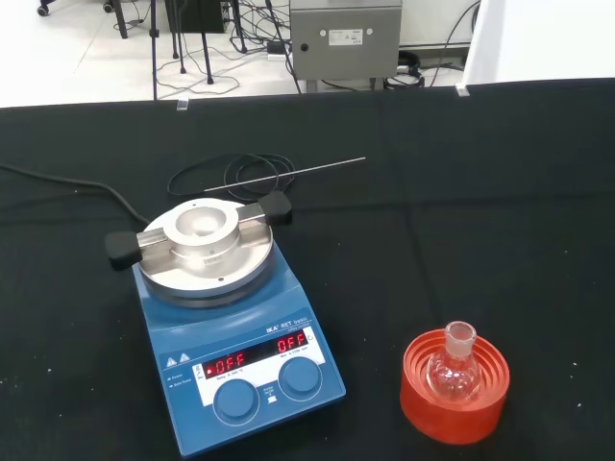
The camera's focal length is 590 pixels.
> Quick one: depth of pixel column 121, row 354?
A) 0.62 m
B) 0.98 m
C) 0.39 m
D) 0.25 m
A
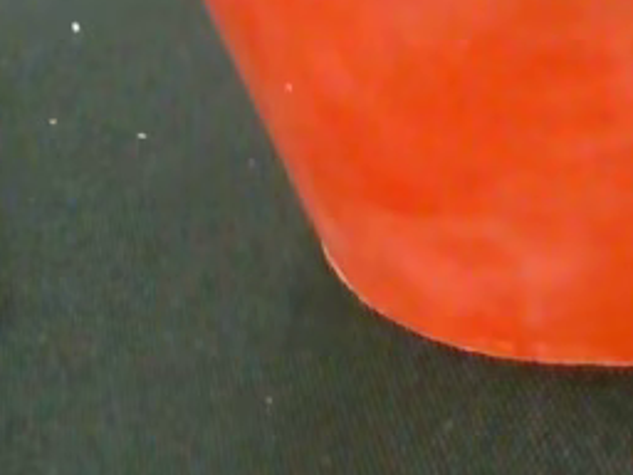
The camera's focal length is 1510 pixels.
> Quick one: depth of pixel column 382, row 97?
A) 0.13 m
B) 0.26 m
A
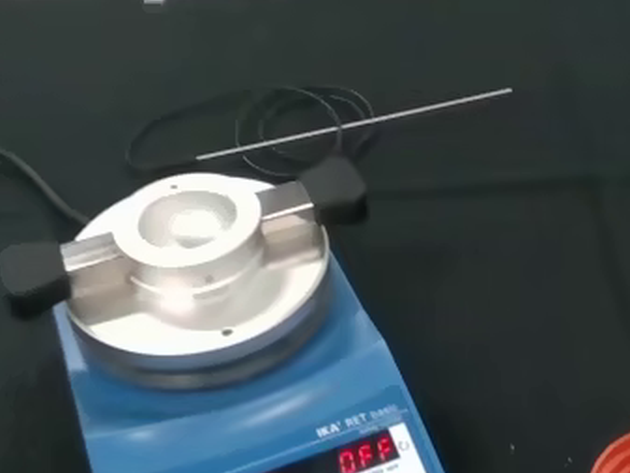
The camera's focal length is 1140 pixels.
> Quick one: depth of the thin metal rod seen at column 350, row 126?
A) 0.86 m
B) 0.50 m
A
